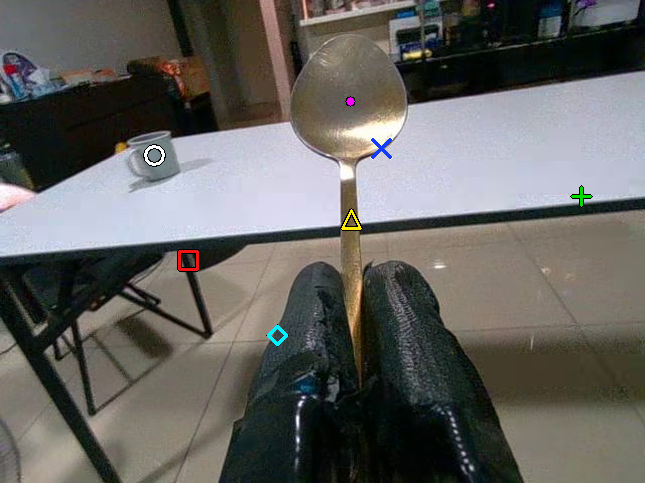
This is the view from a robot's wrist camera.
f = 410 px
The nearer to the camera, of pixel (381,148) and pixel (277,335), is pixel (277,335).
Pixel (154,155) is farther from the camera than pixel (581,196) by 310 millimeters.
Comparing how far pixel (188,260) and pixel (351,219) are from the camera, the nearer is pixel (351,219).
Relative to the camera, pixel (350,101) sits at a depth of 138 millimeters.
